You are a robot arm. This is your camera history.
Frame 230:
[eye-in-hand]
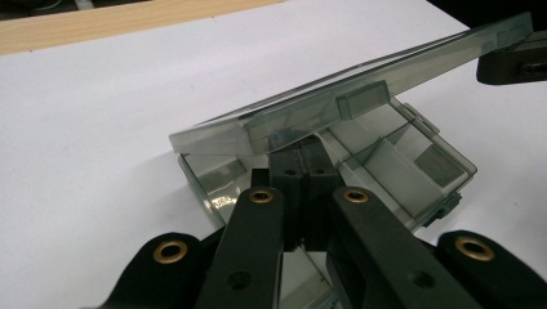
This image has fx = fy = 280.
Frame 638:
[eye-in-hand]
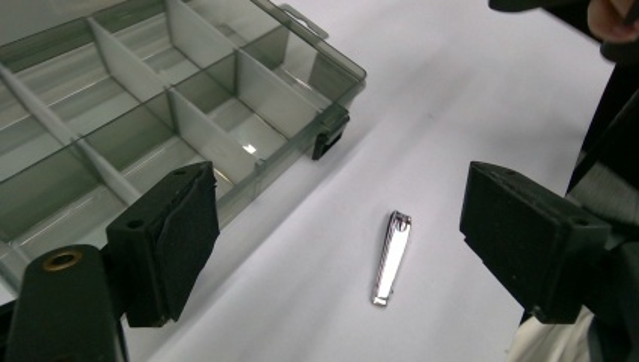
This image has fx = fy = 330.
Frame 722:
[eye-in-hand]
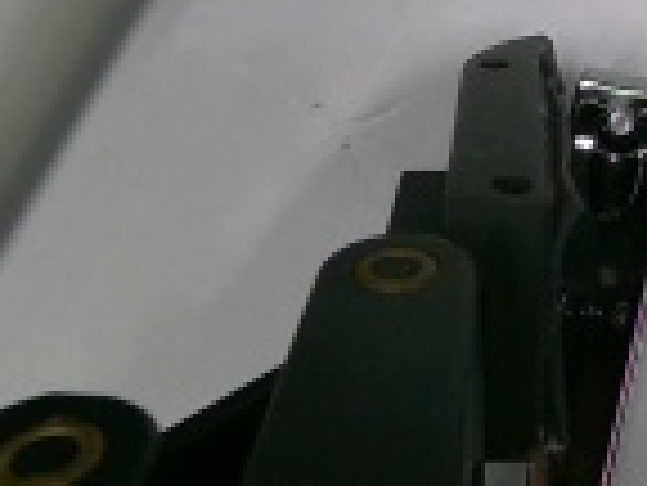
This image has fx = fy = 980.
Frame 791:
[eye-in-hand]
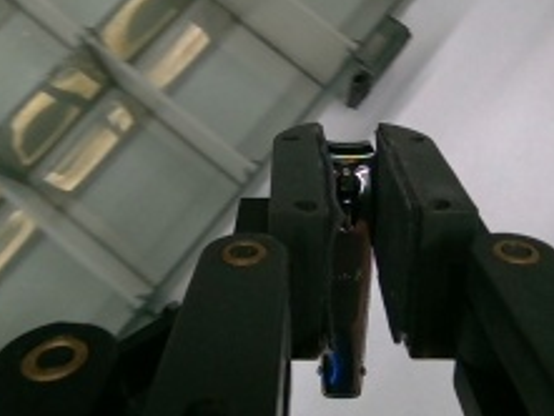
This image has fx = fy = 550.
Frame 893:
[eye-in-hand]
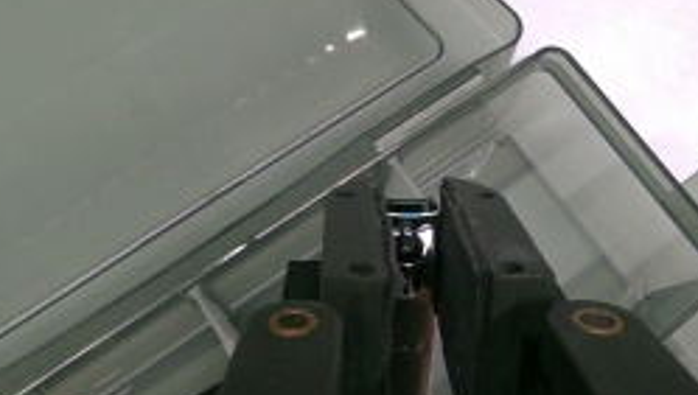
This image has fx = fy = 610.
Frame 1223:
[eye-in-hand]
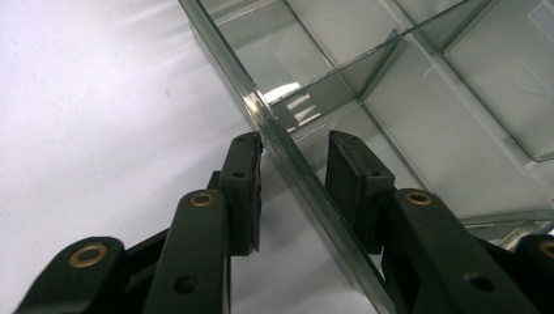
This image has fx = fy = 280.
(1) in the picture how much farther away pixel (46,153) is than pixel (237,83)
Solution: 27 mm
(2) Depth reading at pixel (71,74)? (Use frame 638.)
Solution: 191 mm
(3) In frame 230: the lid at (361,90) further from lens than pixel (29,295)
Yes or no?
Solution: No
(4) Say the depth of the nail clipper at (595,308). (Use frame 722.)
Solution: 94 mm
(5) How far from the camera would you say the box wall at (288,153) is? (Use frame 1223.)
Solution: 73 mm
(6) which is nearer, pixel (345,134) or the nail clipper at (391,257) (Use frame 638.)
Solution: The nail clipper at (391,257)
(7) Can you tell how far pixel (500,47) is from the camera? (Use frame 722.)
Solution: 103 mm
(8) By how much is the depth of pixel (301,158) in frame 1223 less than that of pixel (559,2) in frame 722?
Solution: 39 mm
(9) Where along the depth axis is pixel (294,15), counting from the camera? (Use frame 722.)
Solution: 110 mm
